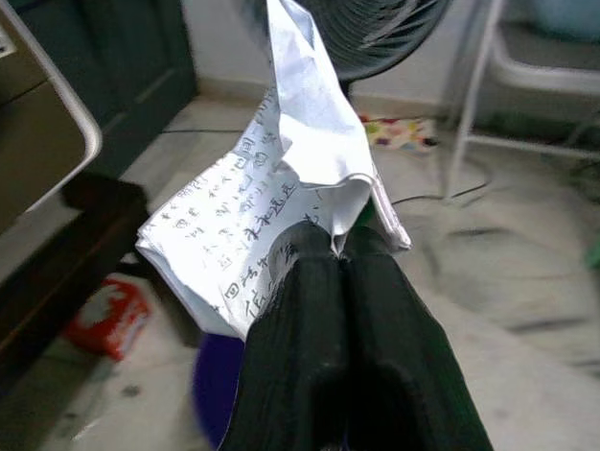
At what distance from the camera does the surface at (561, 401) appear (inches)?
31 in
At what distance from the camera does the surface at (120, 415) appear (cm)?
76 cm
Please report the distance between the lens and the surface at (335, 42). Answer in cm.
46 cm
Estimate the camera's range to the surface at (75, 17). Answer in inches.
37 in
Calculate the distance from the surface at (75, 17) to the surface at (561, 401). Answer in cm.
139 cm
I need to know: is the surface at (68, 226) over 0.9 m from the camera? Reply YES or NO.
NO
